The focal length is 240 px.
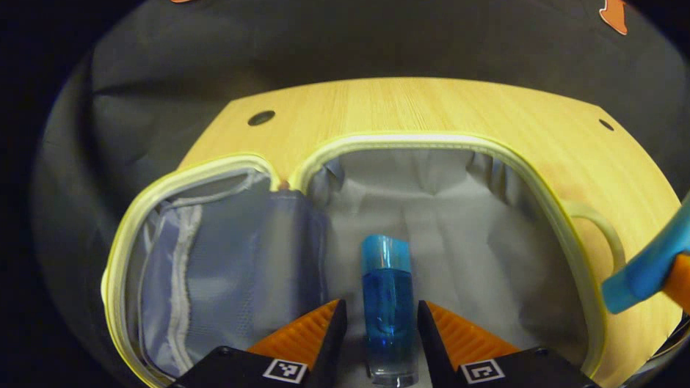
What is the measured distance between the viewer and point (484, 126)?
33.5 cm

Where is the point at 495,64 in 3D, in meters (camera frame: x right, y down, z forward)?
(0.310, -0.334, 0.363)

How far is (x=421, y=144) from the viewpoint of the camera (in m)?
0.20

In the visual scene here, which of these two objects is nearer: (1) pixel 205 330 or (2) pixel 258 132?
(1) pixel 205 330

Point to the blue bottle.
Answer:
(388,308)

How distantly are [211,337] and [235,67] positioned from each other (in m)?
0.51

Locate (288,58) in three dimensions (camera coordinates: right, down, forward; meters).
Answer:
(-0.123, -0.303, 0.384)

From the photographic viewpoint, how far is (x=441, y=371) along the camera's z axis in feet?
0.20

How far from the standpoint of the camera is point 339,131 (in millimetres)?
362

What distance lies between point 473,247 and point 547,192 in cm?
8.8

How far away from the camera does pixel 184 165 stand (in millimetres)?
378

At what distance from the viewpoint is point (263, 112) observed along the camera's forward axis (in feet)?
1.44

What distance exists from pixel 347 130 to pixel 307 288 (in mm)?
286

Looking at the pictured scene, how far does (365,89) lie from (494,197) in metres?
0.36

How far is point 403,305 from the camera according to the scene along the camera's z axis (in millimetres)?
134

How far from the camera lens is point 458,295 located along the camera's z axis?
15.6cm

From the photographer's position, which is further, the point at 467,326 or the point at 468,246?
the point at 468,246

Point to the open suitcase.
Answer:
(578, 259)

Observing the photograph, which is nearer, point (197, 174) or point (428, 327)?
point (428, 327)
